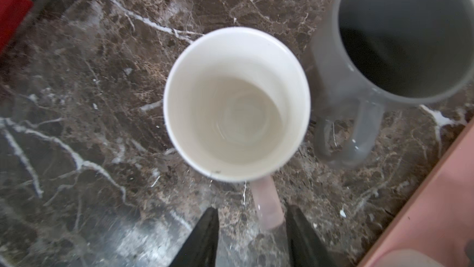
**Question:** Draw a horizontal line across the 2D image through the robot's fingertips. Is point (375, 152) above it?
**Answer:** Yes.

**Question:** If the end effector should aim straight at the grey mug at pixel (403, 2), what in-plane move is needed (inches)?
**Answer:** Right by 4 in; up by 4 in.

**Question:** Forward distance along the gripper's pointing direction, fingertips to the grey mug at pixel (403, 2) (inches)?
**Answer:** 3 in.

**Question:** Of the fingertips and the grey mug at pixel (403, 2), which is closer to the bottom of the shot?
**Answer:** The fingertips.

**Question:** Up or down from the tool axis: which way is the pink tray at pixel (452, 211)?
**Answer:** Down.

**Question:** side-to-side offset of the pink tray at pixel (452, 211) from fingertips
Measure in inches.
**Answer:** Right by 8 in.

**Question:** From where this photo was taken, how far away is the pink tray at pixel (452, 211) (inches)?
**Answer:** 7 in.

